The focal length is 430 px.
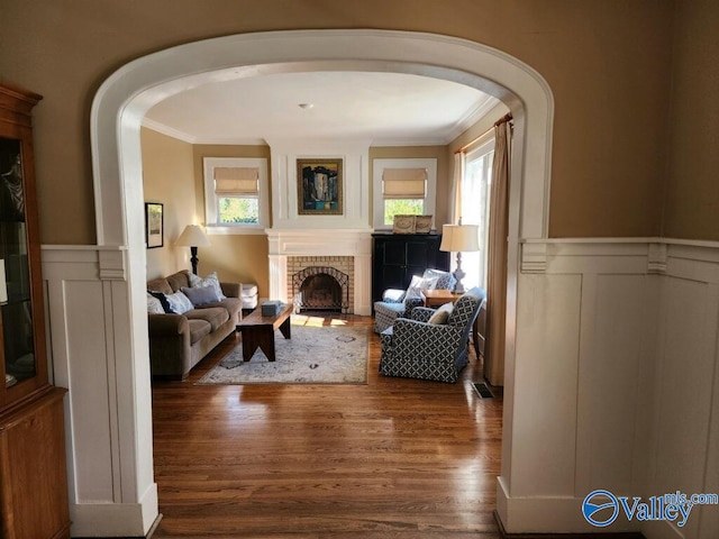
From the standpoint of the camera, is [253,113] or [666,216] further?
[253,113]

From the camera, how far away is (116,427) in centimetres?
209

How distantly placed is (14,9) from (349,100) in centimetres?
311

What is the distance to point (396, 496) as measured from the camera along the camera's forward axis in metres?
2.47

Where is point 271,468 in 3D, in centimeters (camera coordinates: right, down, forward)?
(-56, 127, 275)

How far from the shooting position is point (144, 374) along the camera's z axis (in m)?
2.16

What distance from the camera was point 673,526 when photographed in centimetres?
192

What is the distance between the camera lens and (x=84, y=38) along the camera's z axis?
190cm

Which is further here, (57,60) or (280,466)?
(280,466)

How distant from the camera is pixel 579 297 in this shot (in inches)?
79.7

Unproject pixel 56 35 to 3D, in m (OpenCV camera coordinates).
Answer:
(-1.34, -1.04, 1.90)

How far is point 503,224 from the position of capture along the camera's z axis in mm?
3953

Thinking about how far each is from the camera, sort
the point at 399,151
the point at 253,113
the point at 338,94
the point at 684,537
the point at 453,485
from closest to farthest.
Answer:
the point at 684,537 < the point at 453,485 < the point at 338,94 < the point at 253,113 < the point at 399,151

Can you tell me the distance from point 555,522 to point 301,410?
6.71 feet

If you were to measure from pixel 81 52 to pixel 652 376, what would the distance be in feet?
9.91

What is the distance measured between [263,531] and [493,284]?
2.95 metres

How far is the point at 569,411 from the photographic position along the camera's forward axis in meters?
2.09

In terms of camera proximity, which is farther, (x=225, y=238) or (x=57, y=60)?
(x=225, y=238)

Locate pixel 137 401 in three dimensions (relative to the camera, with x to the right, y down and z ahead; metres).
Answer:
(-1.08, 0.64, 2.09)

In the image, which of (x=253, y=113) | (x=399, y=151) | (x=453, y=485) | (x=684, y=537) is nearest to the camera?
(x=684, y=537)

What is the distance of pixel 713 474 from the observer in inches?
66.4

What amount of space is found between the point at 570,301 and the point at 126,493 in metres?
2.34

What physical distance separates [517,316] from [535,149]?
766 millimetres
